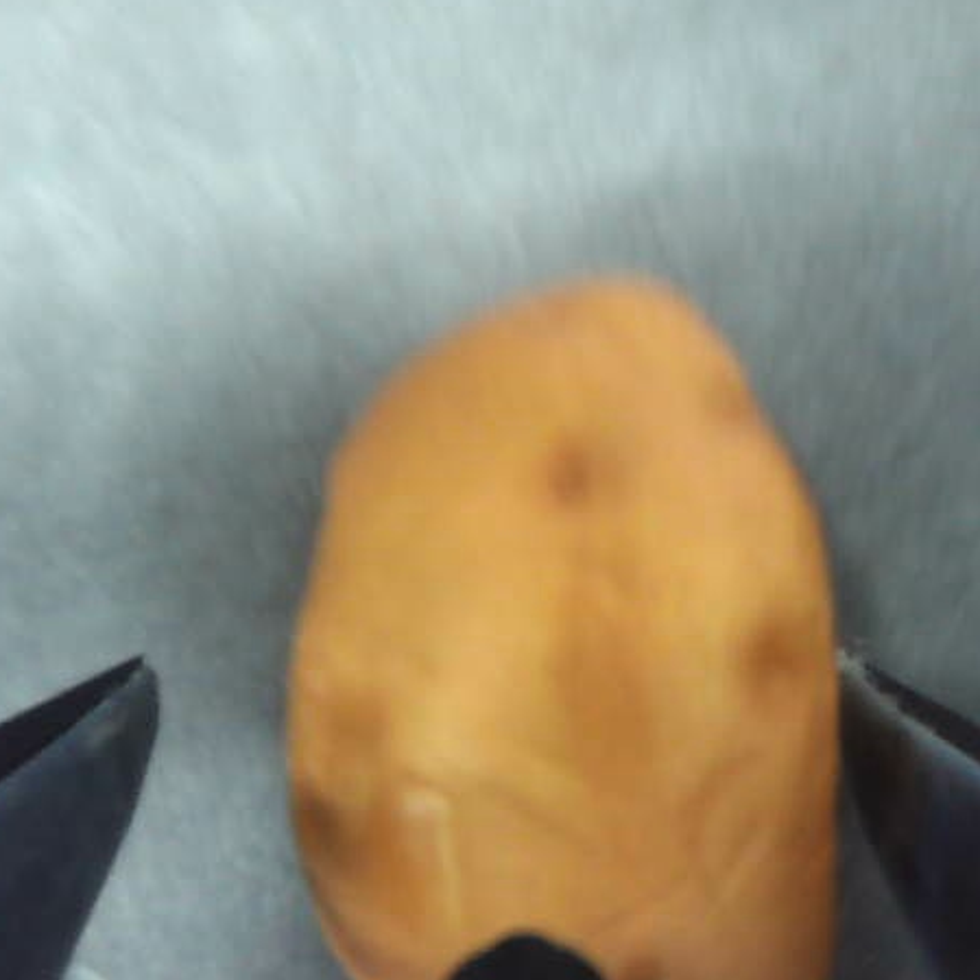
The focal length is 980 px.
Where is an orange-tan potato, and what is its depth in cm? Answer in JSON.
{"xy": [564, 673], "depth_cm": 9.0}
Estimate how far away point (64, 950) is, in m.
0.106
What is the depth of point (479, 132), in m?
0.180
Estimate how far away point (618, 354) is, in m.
0.106
